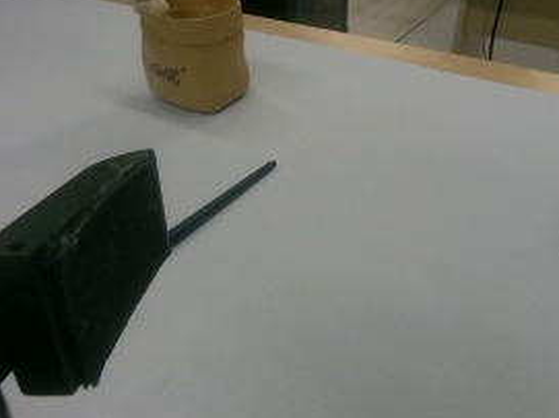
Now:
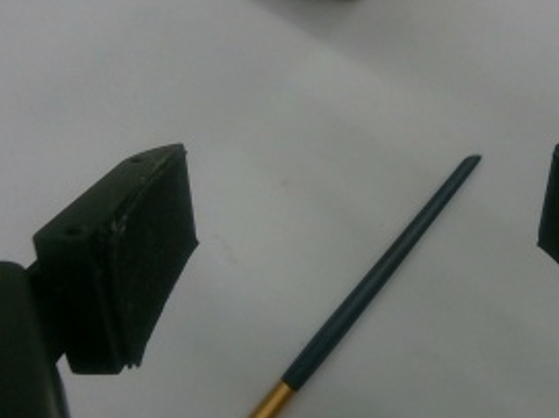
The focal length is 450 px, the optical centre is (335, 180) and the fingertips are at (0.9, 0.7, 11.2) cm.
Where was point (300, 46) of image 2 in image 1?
[180, 131]
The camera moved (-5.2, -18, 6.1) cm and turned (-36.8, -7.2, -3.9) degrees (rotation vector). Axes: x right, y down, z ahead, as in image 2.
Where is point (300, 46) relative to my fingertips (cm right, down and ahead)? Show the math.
In image 1: (180, 131)
Lens distortion: small
Corrected for the turn = (180, 131) rotated by (36.8, 7.2, 3.9) degrees = (216, -243)
Shift in y = -243 - 46 = -289 px
Pixels from centre = -243 - 180 = -423 px
Depth = (focal length × move down - pixels from centre × move ahead) / shift = (450 × (-18) - (-423) × 6.1) / (-289) = (-8100 - (-2580.3)) / (-289) = -5519.7 / (-289) = 19.1 cm
Right of the camera = (x - centre x) × depth / focal length = (300 - 335) × 19.1 / 450 = -1.5 cm
Down from the camera = (y - centre y) × depth / focal length = (46 - 180) × 19.1 / 450 = -5.7 cm
Offset = (right, down, depth) - fingertips = (-1.5, -5.7, 19.1) - (0.9, 0.7, 11.2) = (-2.4, -6.4, 7.9) cm
Between the fingers? no
